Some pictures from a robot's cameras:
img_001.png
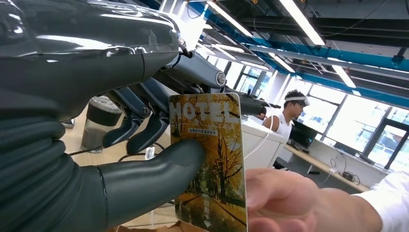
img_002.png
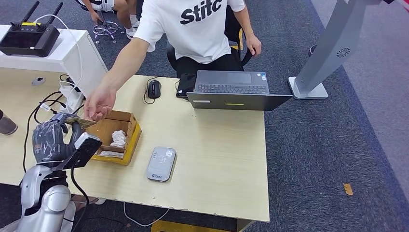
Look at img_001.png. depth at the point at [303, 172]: 2.41 m
